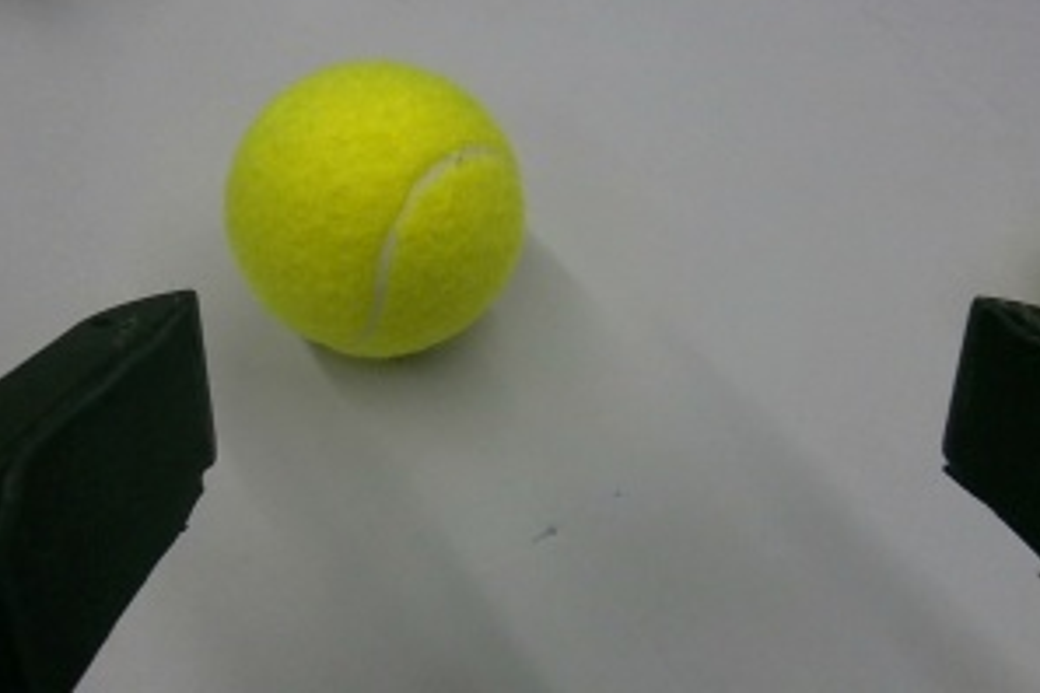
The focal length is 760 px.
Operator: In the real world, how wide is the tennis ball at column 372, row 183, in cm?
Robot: 6.2
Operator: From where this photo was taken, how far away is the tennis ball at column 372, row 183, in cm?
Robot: 14.4
